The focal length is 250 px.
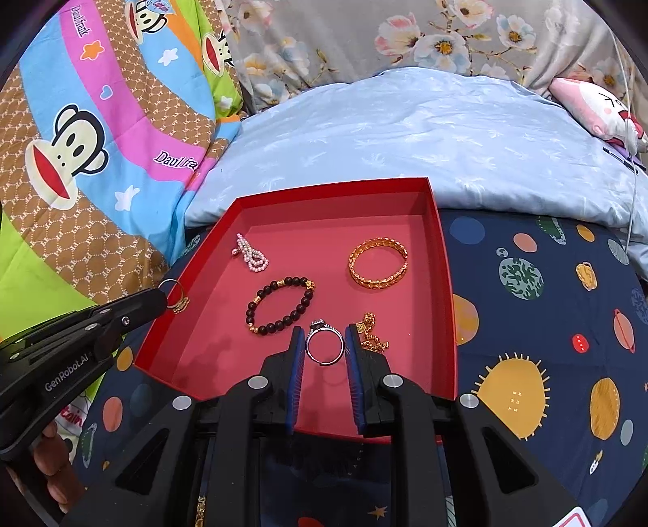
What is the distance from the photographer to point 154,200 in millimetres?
363

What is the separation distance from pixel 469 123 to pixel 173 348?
0.601 m

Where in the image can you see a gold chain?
[371, 338]

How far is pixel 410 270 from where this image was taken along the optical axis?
22.3 cm

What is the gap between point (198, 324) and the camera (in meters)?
0.241

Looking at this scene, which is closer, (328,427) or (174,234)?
(328,427)

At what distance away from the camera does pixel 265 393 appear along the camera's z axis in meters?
0.074

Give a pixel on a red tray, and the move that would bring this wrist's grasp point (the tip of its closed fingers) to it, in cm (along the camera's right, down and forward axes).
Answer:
(442,243), offset (8.5, -5.8, 4.2)

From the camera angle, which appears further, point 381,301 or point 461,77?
point 461,77

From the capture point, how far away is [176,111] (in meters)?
0.448

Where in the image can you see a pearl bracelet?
(253, 255)

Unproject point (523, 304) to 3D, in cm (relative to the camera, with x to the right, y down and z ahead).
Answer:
(17.2, 2.7, 16.7)

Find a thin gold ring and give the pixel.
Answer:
(175, 295)

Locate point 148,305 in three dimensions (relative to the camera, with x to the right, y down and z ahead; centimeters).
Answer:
(-10.5, 2.0, 12.2)

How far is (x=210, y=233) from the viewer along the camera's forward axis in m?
0.266

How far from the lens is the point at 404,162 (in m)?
0.295

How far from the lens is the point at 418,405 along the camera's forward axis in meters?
0.065

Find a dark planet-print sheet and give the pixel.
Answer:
[547, 345]

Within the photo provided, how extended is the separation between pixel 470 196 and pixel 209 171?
1.520 ft

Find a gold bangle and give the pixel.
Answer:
[378, 263]

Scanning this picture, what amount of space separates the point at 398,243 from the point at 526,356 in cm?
15.8

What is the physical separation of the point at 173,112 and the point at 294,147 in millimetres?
364

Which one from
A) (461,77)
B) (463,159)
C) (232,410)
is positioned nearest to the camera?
(232,410)
